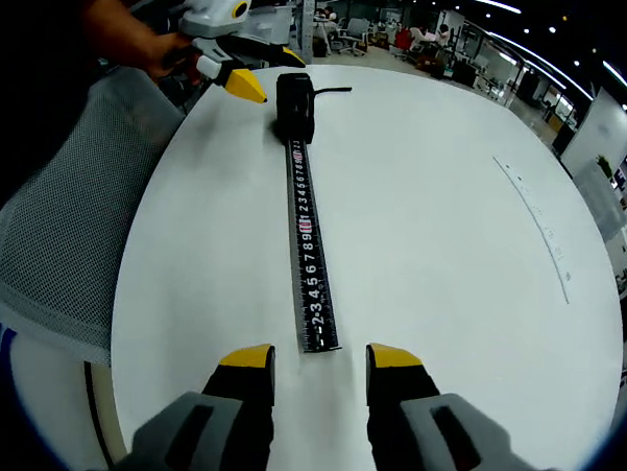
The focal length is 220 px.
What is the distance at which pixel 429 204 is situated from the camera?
0.219 m

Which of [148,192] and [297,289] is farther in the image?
[148,192]

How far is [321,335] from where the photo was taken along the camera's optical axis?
0.139 m

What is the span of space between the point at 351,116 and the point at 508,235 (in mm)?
293

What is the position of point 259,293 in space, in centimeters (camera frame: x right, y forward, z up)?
(-4.3, 16.7, -4.6)

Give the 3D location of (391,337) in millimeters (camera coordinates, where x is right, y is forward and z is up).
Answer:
(60, 149, -78)

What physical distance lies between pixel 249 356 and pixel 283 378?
64mm

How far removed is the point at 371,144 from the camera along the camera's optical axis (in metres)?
0.273

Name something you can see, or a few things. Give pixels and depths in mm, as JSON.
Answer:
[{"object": "pulled-out blade", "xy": [310, 246], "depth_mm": 178}]

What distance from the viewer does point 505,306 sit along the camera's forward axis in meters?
0.154

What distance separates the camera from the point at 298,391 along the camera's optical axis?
12.8 centimetres

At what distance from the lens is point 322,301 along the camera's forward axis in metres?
0.152

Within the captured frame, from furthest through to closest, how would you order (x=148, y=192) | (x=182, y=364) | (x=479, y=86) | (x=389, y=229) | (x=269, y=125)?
1. (x=479, y=86)
2. (x=269, y=125)
3. (x=148, y=192)
4. (x=389, y=229)
5. (x=182, y=364)

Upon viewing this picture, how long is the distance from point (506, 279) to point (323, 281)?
205 millimetres

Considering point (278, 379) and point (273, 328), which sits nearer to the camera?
point (278, 379)

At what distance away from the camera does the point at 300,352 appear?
0.144 m

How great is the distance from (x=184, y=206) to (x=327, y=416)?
0.243 m

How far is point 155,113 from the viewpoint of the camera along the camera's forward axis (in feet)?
0.898
